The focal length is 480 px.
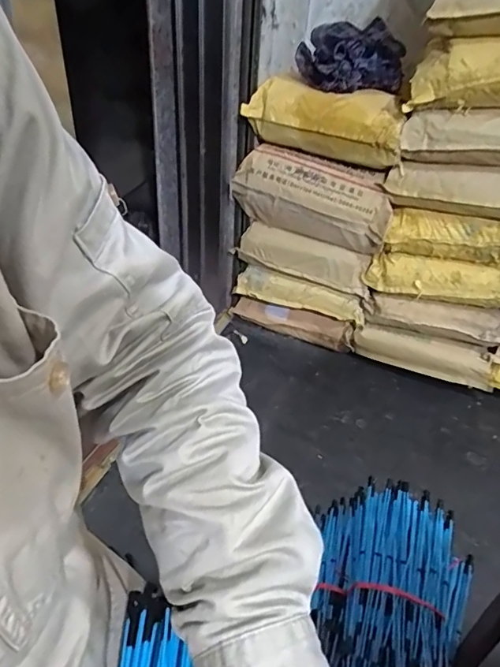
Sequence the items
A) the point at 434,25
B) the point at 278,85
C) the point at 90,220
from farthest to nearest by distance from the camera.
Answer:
1. the point at 278,85
2. the point at 434,25
3. the point at 90,220

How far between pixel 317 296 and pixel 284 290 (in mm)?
105

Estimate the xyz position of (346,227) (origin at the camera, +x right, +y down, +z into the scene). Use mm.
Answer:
(271, -297, 1340)

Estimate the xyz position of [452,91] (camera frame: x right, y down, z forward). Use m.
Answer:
(0.465, -0.558, 1.101)

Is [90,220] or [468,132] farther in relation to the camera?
[468,132]

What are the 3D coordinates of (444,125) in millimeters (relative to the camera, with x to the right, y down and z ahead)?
(459, -491, 1131)

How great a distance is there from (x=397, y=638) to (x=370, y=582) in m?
0.067

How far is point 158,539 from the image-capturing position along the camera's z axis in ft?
0.890

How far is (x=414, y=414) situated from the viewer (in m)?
1.439

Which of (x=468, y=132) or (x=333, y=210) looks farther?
(x=333, y=210)

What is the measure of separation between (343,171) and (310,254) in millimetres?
260

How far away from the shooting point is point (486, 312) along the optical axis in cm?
131.2

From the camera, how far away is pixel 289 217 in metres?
1.395

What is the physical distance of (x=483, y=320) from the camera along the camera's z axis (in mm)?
1326

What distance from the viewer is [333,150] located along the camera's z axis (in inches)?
49.21

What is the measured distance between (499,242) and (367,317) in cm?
40.6

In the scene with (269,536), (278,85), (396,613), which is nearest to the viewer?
(269,536)

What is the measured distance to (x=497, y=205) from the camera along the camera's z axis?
46.54 inches

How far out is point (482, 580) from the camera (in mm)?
1018

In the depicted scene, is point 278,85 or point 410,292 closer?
point 278,85

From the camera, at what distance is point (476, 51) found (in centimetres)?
107.9

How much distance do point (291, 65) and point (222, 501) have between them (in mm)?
1505

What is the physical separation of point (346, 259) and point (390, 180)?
0.831 feet
